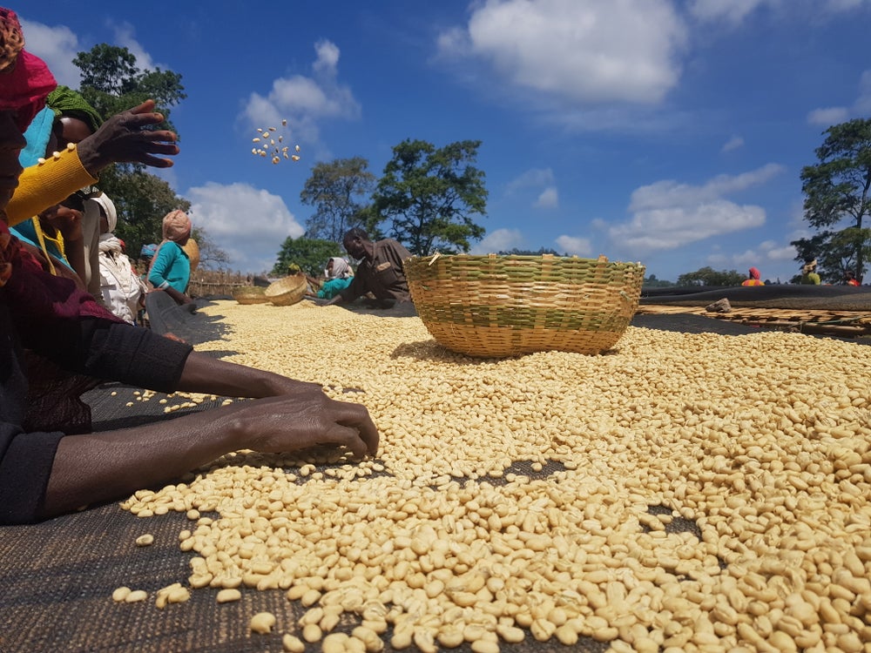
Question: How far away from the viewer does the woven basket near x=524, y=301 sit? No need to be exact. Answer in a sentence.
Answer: The camera is separated from the woven basket near x=524, y=301 by 1052mm.

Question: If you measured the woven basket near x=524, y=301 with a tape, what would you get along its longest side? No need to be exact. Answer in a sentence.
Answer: In the real world, the longest dimension of the woven basket near x=524, y=301 is about 400mm.

